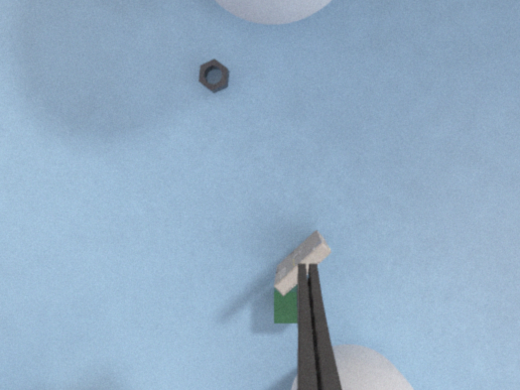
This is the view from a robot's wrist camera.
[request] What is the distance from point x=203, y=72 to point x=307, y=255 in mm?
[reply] Around 145 mm
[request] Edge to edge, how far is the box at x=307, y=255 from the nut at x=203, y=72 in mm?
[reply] Around 121 mm
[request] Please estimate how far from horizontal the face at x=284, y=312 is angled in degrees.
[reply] Around 0 degrees
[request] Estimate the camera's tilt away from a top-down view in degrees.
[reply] Around 5 degrees
